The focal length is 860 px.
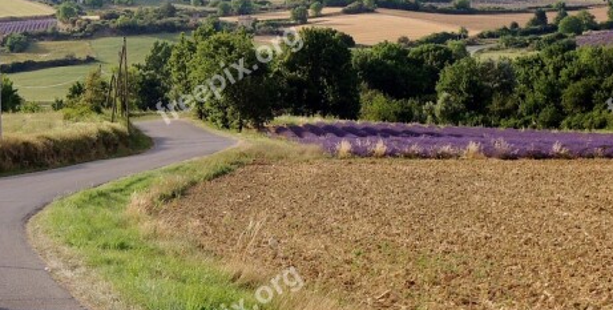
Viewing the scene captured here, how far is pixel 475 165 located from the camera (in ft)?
116

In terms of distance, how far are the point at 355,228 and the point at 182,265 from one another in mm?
7784

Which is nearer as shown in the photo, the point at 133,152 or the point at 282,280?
the point at 282,280

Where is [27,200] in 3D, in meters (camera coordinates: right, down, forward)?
(-7.37, 1.20, 22.48)

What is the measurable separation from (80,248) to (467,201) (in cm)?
1366

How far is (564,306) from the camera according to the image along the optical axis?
1346cm

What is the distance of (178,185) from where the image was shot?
27.4m

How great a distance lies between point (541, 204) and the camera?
24.5 meters

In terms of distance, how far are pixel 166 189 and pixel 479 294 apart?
45.5 ft

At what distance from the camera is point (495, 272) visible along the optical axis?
52.4 ft

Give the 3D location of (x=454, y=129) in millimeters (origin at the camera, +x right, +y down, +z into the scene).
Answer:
(8811, -1524, 51955)

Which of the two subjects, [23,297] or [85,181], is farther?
[85,181]

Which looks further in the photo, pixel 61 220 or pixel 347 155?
pixel 347 155

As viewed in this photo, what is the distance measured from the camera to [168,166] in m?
33.0

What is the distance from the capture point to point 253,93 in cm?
5391

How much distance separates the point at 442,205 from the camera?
80.3 feet

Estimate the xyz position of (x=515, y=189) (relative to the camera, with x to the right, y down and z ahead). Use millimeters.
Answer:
(6647, 1093, 27882)

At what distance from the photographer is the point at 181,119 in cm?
7376

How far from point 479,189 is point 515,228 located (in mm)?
7239

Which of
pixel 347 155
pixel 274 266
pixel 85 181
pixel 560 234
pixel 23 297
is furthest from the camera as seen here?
pixel 347 155

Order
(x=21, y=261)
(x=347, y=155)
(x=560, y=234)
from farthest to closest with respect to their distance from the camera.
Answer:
1. (x=347, y=155)
2. (x=560, y=234)
3. (x=21, y=261)

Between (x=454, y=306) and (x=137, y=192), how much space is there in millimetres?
13762

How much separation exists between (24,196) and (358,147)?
19.0m
